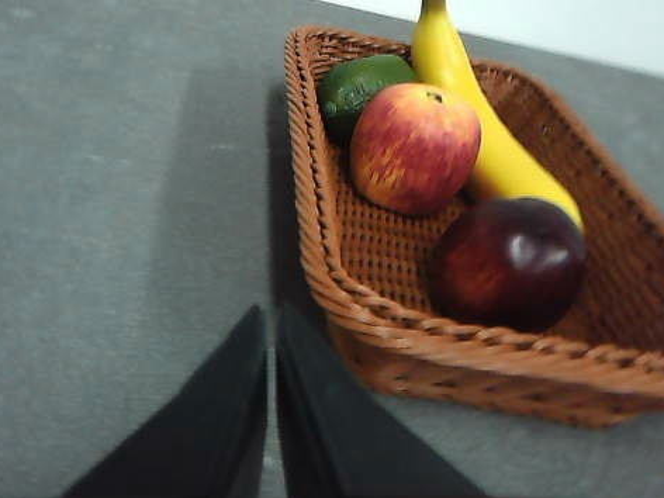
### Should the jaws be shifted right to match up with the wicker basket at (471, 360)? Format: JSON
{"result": true}

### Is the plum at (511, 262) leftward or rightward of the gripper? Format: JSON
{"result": "right"}

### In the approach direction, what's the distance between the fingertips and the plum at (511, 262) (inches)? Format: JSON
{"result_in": 5.2}

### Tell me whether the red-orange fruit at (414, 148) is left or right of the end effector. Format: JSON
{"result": "right"}

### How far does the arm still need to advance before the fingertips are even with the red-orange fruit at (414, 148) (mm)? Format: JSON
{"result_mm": 210}

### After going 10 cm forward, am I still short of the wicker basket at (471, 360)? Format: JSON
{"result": false}

